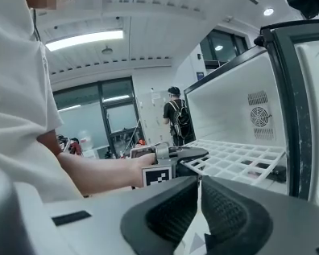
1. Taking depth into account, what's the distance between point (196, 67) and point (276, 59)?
3.98 metres
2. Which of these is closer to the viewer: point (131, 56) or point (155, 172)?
point (155, 172)
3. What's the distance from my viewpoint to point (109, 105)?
3.32 metres
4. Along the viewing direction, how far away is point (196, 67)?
3.50 metres
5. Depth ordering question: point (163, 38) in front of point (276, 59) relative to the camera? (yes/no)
no
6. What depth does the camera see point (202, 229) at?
0.34 metres
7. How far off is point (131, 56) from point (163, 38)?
0.99 metres
